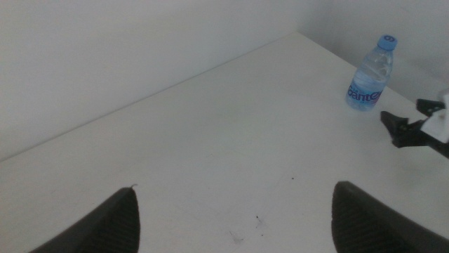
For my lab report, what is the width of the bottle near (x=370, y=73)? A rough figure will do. Probably around 6 cm.
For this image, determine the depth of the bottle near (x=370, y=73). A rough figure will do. Estimated at 62 cm.
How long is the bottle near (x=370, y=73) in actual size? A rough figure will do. Around 16 cm long.
